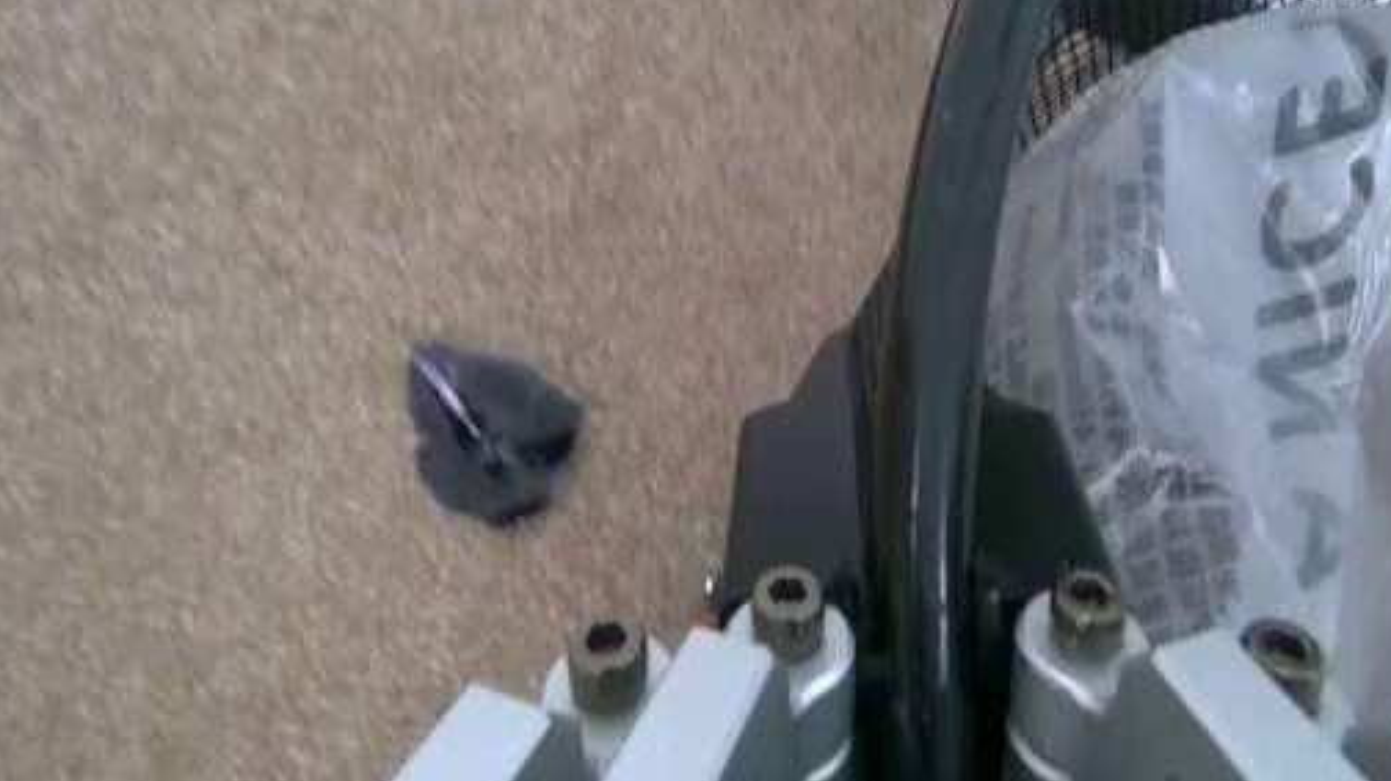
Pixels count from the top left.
| distance camera to the small dark scrap | 32.9 cm. |
| the trash bin camera distance | 10.2 cm. |
| true width of the small dark scrap | 5.7 cm. |
